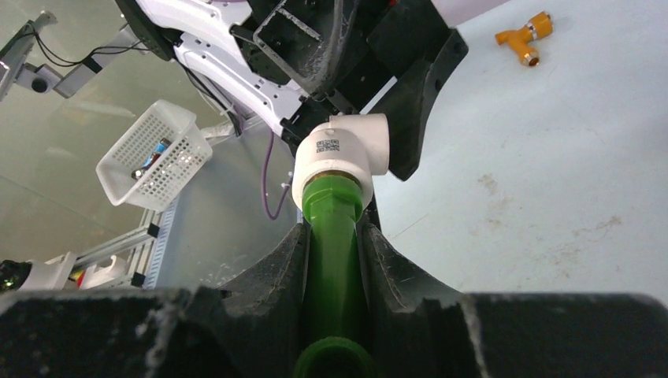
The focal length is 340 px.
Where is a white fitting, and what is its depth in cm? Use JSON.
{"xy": [346, 145], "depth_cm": 15.9}
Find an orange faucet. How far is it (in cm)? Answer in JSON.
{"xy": [536, 29], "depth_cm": 55.6}
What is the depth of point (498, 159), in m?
0.484
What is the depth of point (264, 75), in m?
0.360
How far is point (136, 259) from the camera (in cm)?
76.2
